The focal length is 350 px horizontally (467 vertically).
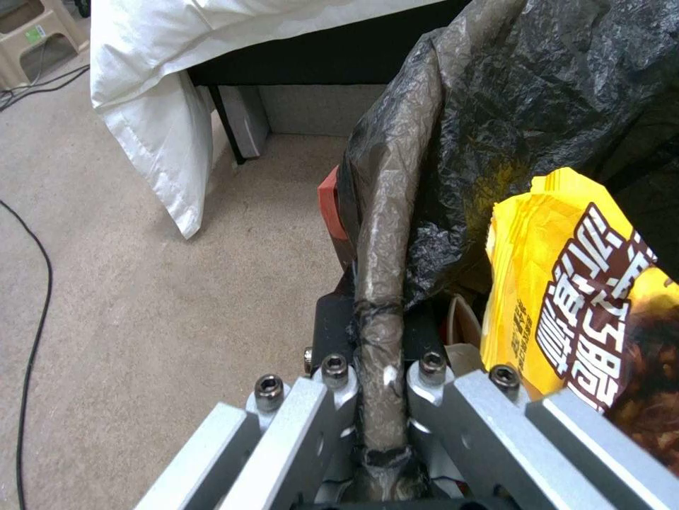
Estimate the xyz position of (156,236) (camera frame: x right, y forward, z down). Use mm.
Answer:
(-439, 828, -34)

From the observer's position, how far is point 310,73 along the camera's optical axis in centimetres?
65.8

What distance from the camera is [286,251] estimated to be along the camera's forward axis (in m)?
0.735

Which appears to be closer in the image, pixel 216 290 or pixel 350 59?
pixel 350 59

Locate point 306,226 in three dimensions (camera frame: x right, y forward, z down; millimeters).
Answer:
(-71, 760, -49)

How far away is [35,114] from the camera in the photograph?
1.298 m

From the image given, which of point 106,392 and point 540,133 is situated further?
point 106,392

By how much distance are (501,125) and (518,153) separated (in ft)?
0.036

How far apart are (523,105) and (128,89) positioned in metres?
0.707

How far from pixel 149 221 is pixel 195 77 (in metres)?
0.297

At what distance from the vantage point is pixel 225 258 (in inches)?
29.65

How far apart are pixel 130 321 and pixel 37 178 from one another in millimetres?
671

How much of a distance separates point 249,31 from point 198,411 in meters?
0.501

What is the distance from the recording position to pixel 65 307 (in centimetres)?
76.0

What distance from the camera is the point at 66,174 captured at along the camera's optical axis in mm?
1042

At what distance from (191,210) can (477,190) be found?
0.742 metres

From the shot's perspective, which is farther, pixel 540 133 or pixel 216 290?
pixel 216 290

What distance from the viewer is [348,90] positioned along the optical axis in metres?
0.795

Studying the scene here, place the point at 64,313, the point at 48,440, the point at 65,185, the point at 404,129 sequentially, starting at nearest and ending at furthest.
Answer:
the point at 404,129 → the point at 48,440 → the point at 64,313 → the point at 65,185

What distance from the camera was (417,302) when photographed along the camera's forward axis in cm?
13.0

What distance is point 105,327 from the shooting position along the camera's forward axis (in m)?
0.712

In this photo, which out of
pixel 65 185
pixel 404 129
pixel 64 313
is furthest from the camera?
pixel 65 185

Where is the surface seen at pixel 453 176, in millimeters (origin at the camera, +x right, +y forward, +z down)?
(46, 138, -24)
